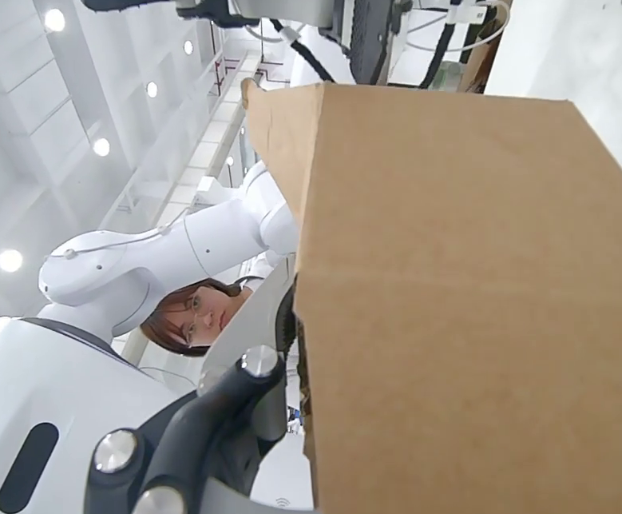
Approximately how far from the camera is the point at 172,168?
5.66 meters

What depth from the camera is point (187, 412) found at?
7.5 cm

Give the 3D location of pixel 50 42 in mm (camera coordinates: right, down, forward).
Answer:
(-2824, -2311, 3964)

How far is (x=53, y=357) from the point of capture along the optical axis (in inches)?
14.62

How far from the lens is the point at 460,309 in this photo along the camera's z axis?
0.216ft

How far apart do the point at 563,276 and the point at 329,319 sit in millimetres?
45

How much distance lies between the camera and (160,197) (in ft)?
17.94

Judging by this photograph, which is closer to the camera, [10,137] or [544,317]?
[544,317]

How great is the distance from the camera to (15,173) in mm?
3798

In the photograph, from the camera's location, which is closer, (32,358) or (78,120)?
(32,358)

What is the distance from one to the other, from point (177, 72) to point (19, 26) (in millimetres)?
2370

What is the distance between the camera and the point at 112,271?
1.577ft

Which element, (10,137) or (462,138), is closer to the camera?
(462,138)

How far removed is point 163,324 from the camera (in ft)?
2.65

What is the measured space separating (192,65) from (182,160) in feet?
5.20

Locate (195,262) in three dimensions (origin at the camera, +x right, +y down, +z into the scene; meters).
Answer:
(-0.155, 0.007, 0.506)

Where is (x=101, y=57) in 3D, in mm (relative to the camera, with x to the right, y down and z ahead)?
(-2423, -2290, 4281)

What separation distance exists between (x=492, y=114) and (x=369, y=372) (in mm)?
84

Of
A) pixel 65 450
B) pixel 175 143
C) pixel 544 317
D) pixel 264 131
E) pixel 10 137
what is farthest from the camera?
pixel 175 143

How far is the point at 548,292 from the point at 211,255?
0.47 m

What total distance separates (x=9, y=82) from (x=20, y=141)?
0.55 meters

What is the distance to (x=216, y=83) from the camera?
20.888 ft

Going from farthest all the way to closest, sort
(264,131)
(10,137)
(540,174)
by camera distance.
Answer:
(10,137) > (264,131) > (540,174)
